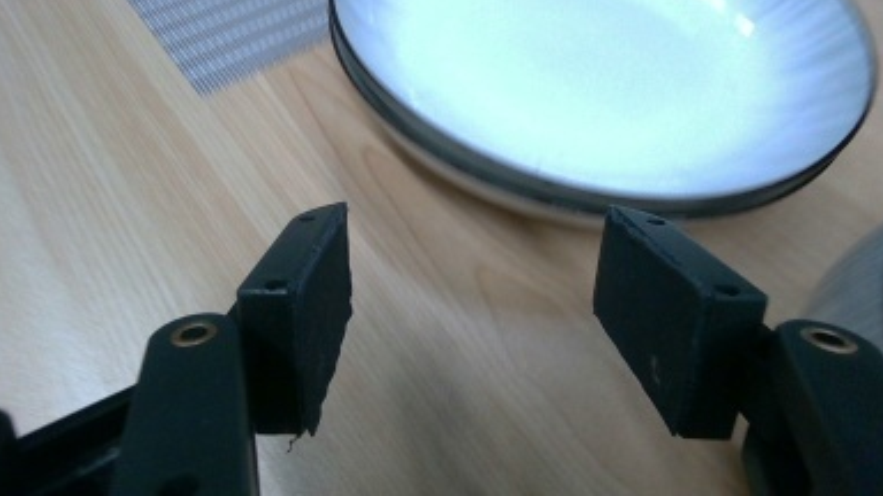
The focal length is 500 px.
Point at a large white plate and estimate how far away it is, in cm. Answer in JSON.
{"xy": [642, 76], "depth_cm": 19.0}
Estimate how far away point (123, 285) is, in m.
0.14
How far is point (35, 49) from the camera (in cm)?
19.6
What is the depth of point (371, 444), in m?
0.12
